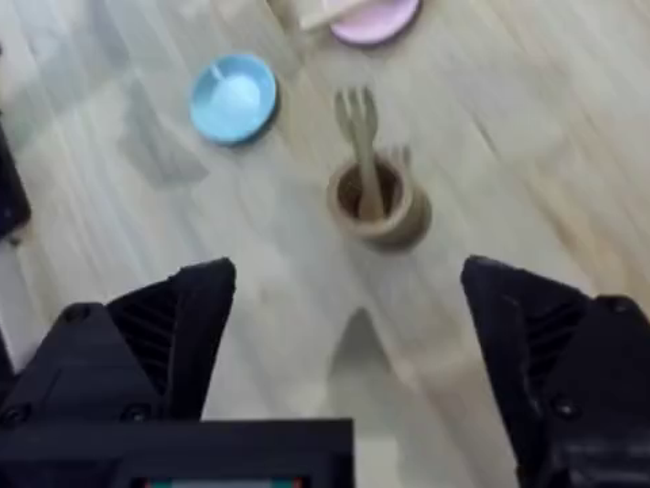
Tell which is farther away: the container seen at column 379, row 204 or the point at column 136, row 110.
Of the container seen at column 379, row 204 and the point at column 136, row 110, the camera is farther from the point at column 136, row 110.
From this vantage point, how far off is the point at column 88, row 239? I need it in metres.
The depth of the point at column 88, row 239 is 0.446 metres.
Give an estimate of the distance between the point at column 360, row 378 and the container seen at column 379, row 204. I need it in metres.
The Euclidean distance from the point at column 360, row 378 to the container seen at column 379, row 204 measures 0.128 metres.
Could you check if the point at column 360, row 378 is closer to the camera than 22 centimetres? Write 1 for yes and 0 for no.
0
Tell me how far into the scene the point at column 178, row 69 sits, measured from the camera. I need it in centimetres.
The distance from the camera to the point at column 178, row 69 is 44.7 centimetres.
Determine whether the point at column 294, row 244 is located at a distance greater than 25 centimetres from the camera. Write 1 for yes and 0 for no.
1
